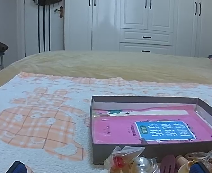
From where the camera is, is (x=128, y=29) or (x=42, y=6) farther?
(x=42, y=6)

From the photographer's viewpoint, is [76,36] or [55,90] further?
[76,36]

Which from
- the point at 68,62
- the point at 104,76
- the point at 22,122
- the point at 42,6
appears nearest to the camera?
the point at 22,122

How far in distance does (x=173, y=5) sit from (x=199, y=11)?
43.2 centimetres

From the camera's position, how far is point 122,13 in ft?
8.870

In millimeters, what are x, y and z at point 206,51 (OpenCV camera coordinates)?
(1571, -591, 2827)

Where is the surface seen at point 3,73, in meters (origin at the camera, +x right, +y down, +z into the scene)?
(-0.521, -0.079, 0.912)

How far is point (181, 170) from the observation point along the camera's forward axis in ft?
0.794

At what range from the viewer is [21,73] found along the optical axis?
32.93 inches

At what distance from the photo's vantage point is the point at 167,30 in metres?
2.766

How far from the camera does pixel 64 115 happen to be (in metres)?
0.459

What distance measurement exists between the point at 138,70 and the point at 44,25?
2.697m

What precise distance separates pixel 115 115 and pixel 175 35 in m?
2.656

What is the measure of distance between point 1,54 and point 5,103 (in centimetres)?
204.2

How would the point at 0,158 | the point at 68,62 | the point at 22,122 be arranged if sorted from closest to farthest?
the point at 0,158
the point at 22,122
the point at 68,62

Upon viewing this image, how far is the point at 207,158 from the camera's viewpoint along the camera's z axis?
0.257 meters

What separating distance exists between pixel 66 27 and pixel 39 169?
2.697 meters

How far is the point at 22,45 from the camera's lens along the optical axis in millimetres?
3308

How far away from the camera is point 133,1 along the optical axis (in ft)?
8.707

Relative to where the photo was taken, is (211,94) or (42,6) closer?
(211,94)

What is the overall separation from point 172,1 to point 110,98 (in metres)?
2.688

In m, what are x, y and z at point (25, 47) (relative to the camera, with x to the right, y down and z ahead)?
(-1.443, -0.740, 3.323)

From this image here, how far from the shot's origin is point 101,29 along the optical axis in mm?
2763
